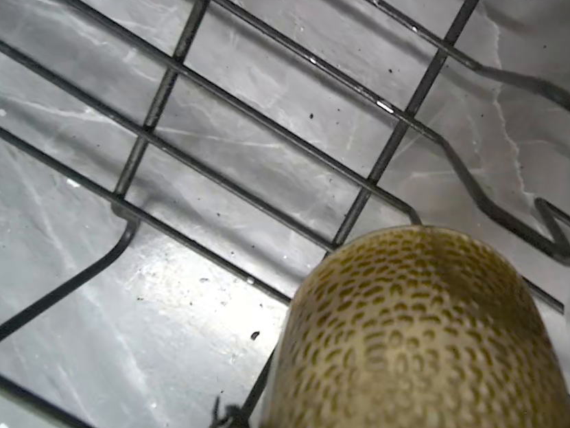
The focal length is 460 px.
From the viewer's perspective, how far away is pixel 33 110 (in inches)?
8.46

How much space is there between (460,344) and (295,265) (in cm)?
12.2

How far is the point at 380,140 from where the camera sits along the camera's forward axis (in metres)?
0.176

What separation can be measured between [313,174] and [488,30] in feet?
0.279

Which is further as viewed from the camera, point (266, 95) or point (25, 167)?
point (25, 167)

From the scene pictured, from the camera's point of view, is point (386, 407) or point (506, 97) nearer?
point (386, 407)

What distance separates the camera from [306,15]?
0.569 ft

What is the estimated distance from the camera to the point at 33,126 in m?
0.217

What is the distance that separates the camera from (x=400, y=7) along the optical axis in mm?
163

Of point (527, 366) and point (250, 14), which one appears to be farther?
point (250, 14)

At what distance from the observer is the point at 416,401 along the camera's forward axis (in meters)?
0.075

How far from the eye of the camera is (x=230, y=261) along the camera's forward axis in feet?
0.679

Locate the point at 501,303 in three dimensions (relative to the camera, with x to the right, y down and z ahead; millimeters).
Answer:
(43, 17, 86)

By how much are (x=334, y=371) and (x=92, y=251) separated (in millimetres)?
163

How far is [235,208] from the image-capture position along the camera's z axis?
0.658 ft

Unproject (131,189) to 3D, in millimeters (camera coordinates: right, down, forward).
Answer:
(-58, -10, 211)

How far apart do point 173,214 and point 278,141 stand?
0.174 ft
